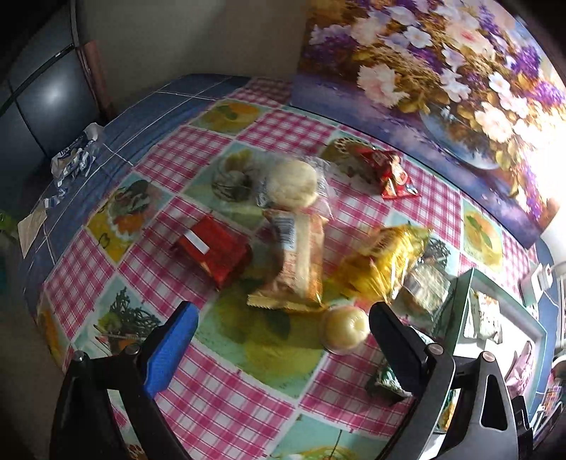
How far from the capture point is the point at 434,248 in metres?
0.228

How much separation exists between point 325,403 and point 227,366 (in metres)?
0.096

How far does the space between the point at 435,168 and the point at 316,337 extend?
33.7cm

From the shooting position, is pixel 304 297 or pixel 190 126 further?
pixel 190 126

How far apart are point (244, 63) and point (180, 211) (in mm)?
462

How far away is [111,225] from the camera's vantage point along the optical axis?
23.3 centimetres

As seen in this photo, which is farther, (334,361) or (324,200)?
(324,200)

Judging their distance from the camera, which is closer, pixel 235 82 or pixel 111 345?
pixel 111 345

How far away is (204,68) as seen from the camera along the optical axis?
468mm

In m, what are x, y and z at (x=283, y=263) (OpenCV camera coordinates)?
(0.001, 0.016, 0.174)

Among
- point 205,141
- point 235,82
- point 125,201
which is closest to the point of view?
point 125,201

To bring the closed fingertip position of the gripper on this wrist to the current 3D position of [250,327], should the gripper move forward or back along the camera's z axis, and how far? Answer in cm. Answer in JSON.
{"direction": "forward", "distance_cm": 5.7}

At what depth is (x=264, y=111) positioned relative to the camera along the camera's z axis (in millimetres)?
349

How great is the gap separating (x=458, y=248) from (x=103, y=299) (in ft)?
1.525

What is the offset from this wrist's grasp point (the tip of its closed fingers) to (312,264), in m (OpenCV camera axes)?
(0.026, -0.017, 0.051)

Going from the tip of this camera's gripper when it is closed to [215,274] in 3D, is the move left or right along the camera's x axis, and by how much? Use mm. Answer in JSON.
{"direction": "left", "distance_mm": 59}

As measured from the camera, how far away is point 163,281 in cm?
20.3

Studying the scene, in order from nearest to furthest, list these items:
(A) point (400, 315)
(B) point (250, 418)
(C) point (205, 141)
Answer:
(B) point (250, 418), (A) point (400, 315), (C) point (205, 141)

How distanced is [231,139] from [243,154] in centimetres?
4.8

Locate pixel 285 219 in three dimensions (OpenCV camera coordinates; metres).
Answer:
(0.003, -0.022, 0.200)

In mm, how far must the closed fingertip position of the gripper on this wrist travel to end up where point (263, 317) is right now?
72

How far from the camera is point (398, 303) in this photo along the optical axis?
7.80 inches

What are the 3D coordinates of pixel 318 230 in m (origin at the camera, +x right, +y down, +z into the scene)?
(0.034, -0.012, 0.200)

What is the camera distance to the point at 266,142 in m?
0.302

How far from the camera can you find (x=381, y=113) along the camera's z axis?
28.7 centimetres

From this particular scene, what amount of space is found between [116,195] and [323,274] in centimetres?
31.6

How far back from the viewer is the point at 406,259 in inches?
6.91
